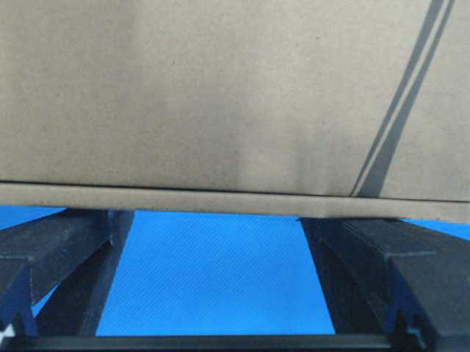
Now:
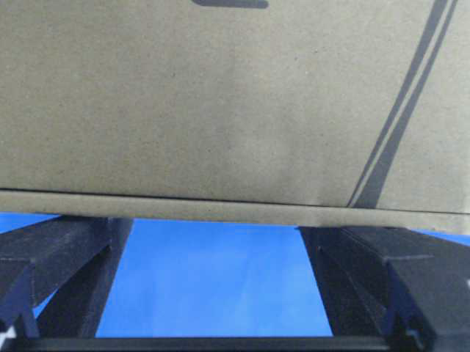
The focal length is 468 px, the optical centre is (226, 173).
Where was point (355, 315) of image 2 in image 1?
on the gripper
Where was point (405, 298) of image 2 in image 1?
on the gripper
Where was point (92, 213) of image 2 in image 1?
moved
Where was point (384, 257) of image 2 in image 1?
on the gripper
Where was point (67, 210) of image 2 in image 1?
moved
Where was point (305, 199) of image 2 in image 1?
moved
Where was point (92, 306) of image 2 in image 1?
on the gripper
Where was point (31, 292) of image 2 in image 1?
on the gripper
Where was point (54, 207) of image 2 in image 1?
moved
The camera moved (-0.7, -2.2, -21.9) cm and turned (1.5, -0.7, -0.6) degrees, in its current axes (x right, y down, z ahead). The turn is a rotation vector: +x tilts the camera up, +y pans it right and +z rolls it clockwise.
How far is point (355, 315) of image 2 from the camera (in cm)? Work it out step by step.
Same point in image 1: it moves with the camera, so can't triangulate
Estimated depth ≈ 12.4 cm
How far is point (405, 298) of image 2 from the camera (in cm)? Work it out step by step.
Same point in image 1: it moves with the camera, so can't triangulate
Estimated depth ≈ 8.8 cm
